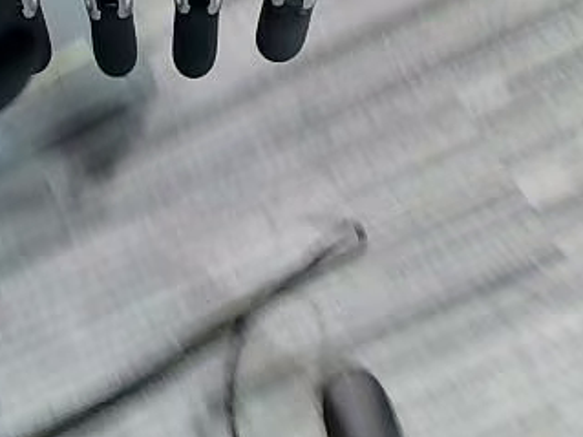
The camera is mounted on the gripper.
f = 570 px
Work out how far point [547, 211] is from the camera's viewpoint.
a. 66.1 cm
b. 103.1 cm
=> a. 66.1 cm
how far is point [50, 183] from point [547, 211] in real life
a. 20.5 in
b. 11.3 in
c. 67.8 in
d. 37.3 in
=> a. 20.5 in
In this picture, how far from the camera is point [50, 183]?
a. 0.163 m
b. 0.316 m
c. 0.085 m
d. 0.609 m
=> d. 0.609 m
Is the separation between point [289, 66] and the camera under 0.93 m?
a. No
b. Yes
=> b. Yes
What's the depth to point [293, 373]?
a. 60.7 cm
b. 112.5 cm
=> a. 60.7 cm
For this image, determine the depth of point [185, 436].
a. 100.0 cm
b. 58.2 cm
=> b. 58.2 cm
